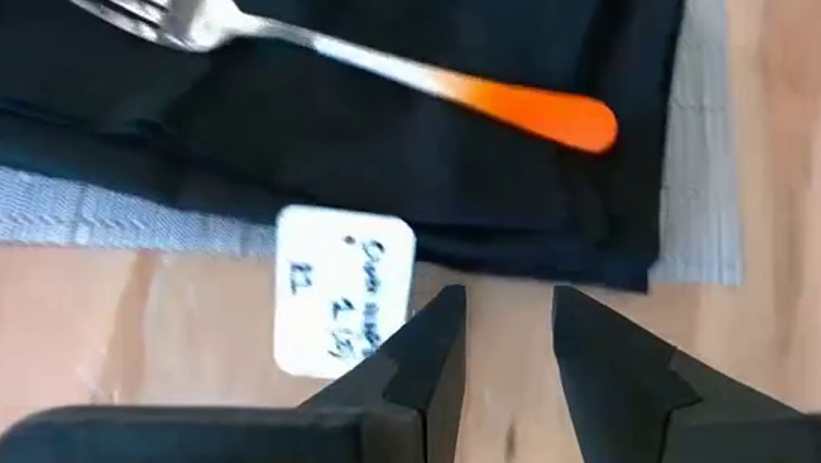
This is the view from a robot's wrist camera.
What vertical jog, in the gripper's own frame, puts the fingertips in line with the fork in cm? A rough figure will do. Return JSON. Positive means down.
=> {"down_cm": -6}
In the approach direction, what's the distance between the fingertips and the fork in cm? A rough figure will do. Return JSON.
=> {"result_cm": 6}
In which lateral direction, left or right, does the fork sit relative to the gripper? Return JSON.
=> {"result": "left"}
